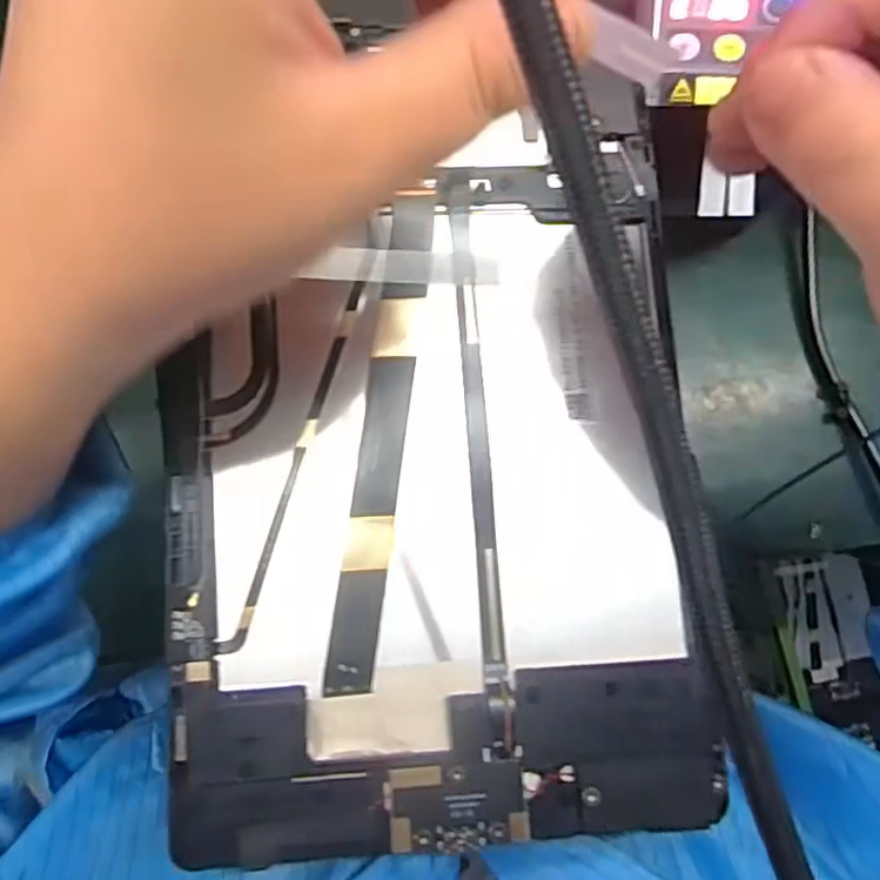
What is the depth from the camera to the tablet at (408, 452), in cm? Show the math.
Edge pixels: (498, 126), (498, 842)
Real span across the view: about 19.9 cm
Apparent span = 842 - 126 = 716 px
Focal length: about 720 px
Depth = focal length * real span / apparent span = 720 * 19.9 / 716 = 20.0 cm
